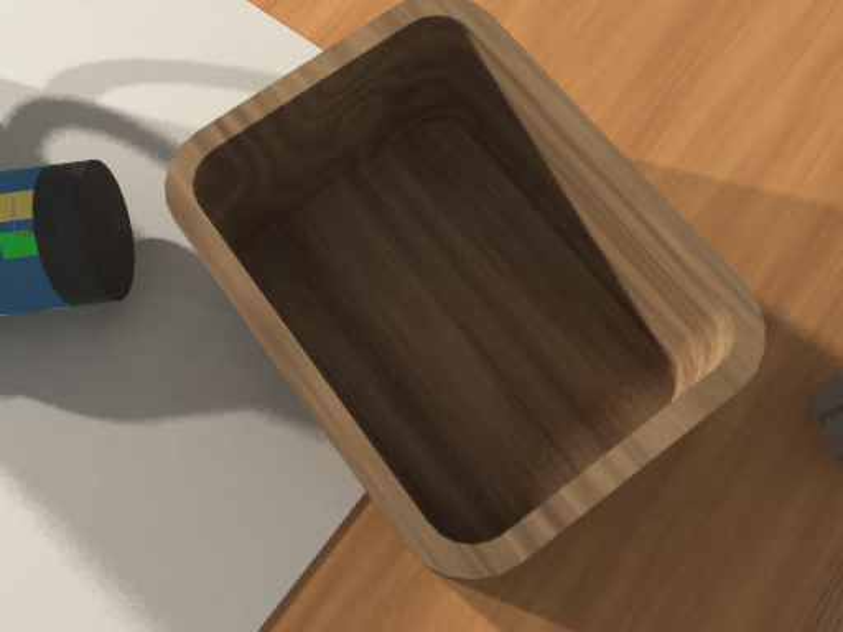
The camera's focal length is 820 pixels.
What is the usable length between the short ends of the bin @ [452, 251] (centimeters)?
~13.9 cm

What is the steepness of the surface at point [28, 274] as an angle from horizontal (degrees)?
~53 degrees

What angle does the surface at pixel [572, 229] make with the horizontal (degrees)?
~90 degrees

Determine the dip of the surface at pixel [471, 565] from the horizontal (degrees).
~0 degrees

